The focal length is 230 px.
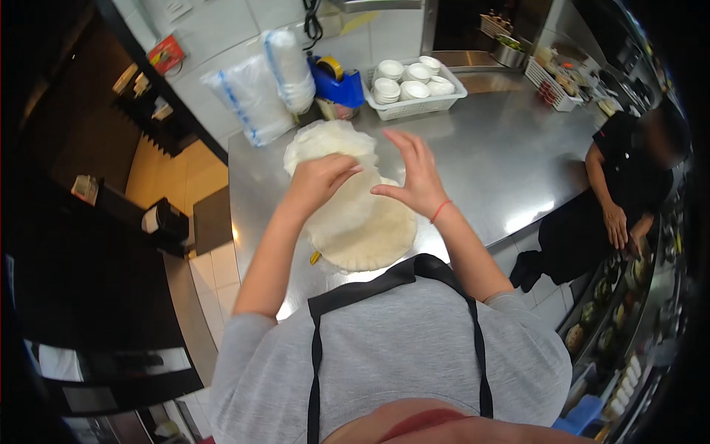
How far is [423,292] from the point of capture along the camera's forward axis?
0.241m

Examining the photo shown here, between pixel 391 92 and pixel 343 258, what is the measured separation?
0.479 m

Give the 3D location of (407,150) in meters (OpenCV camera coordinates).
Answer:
(0.073, -0.103, 0.295)

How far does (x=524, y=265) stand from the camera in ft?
4.362

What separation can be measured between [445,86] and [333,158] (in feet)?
1.725

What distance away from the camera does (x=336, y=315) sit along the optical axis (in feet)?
0.776

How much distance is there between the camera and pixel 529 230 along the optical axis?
115.0 cm

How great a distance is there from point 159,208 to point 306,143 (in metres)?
1.555

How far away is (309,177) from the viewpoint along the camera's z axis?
0.294m

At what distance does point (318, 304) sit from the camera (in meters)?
0.254

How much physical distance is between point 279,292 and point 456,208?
300 millimetres

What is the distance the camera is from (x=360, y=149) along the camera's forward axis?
0.403 metres

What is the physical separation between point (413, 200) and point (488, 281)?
0.569ft

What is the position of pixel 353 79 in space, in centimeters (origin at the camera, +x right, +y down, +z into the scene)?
(-0.3, -37.2, 49.6)

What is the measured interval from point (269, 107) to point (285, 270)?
47.8 centimetres

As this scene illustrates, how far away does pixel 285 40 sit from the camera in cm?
34.5

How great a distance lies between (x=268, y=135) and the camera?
25.36 inches

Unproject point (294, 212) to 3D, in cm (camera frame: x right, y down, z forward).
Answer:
(-8.3, -1.7, 30.5)
